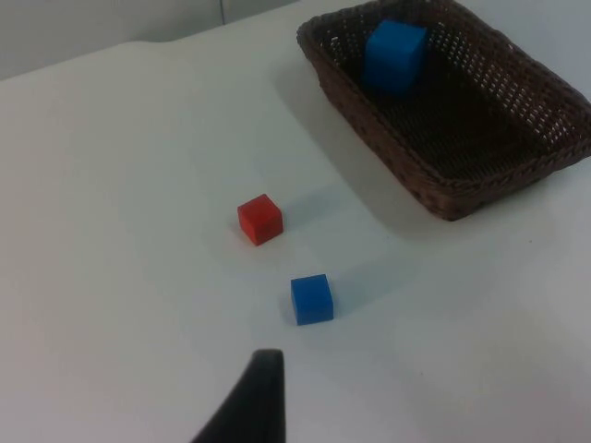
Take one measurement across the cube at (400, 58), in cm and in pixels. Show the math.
True size ≈ 5.9 cm
Edge pixels: (366, 50), (420, 64)
Size in pixels = √((420 − 366)² + (64 − 50)²) = 56 px
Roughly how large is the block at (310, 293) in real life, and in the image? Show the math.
True size ≈ 3.6 cm
Edge pixels: (308, 276), (316, 322)
Size in pixels = √((316 − 308)² + (322 − 276)²) = 47 px
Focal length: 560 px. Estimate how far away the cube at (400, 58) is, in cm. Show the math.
Depth = focal length × true size / size in pixels = 560 × 5.9 / 56 = 59.0 cm
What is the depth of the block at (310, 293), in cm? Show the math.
Depth = focal length × true size / size in pixels = 560 × 3.6 / 47 = 42.9 cm
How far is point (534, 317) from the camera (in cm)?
45.1
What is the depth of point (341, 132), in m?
0.60
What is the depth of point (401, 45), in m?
0.58
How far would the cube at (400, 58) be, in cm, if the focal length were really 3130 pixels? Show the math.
Depth = focal length × true size / size in pixels = 3130 × 5.9 / 56 = 329.8 cm
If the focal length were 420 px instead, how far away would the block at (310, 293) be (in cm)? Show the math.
Depth = focal length × true size / size in pixels = 420 × 3.6 / 47 = 32.2 cm
